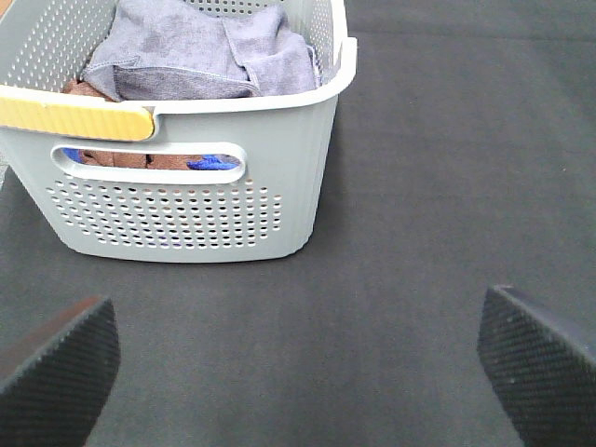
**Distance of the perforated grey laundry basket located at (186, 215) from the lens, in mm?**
Around 346 mm

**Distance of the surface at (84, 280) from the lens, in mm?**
Around 401 mm

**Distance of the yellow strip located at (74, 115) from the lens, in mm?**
Around 259 mm

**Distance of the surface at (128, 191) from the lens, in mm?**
Around 321 mm

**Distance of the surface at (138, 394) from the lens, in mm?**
Around 343 mm

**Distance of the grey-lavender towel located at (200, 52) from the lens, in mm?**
Around 512 mm

